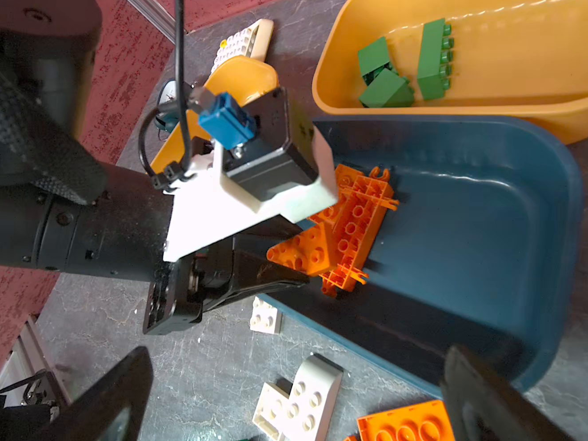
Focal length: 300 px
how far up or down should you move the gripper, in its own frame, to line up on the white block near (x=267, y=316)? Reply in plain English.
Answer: The up/down offset of the white block near (x=267, y=316) from the tool axis, in gripper coordinates, is 148 mm down.
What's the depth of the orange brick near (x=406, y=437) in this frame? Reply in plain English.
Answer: The orange brick near (x=406, y=437) appears at a camera distance of 207 mm.
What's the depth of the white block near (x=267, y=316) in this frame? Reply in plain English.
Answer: The white block near (x=267, y=316) appears at a camera distance of 303 mm.
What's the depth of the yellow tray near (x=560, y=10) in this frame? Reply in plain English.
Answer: The yellow tray near (x=560, y=10) appears at a camera distance of 256 mm.
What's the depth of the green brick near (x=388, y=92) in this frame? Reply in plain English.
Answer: The green brick near (x=388, y=92) appears at a camera distance of 290 mm.
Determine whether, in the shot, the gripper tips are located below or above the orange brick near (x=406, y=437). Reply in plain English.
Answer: The gripper tips appear above the orange brick near (x=406, y=437) in the shot.
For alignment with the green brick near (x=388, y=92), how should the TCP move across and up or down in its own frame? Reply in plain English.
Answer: The alignment correction needed for the green brick near (x=388, y=92) in the end effector's frame is 91 mm to the right and 43 mm up.
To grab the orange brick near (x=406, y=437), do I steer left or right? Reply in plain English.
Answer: With respect to the fingers, the orange brick near (x=406, y=437) is located on the right.
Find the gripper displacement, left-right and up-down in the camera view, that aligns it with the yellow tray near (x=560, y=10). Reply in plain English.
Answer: Lining the jaws up with the yellow tray near (x=560, y=10) requires a translation of 228 mm to the right and 108 mm up.
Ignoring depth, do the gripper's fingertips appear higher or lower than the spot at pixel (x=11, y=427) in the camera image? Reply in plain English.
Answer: In the camera image, the gripper's fingertips appear higher than the spot at pixel (x=11, y=427).
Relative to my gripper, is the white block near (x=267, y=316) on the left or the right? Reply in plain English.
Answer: In this image, the white block near (x=267, y=316) sits on the gripper's left.
